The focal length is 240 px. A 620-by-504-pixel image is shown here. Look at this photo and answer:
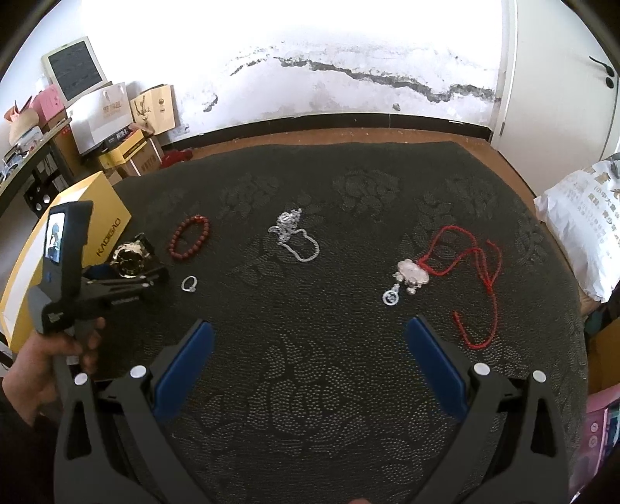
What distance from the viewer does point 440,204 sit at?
269 millimetres

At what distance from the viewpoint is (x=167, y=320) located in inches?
8.21

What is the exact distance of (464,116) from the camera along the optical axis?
47.00 inches

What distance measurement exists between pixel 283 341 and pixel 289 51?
1509mm

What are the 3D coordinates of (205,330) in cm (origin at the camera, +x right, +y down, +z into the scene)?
(-5.0, 3.6, 10.0)

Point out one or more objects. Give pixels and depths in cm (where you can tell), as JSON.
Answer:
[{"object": "yellow box", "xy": [23, 271]}, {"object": "cloth", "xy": [310, 388], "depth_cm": 16.3}, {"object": "watch", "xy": [130, 258], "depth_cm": 22.9}, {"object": "white sack", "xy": [581, 225]}, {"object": "pendant", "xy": [413, 273], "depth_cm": 20.9}, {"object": "white door", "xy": [562, 58]}]

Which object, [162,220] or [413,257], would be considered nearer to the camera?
[413,257]

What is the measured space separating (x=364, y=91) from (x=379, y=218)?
137.0 centimetres

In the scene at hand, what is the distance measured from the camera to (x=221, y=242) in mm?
266

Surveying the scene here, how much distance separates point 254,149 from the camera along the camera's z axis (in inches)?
15.92

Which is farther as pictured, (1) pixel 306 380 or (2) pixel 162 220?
(2) pixel 162 220

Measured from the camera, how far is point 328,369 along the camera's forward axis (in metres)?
0.17

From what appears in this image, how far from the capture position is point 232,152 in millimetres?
412

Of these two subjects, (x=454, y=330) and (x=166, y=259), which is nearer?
(x=454, y=330)

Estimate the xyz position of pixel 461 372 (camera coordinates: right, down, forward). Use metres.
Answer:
(0.053, 0.042, 0.064)

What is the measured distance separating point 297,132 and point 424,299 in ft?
4.97

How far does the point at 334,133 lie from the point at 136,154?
4.176 feet

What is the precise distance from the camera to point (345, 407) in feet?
0.49
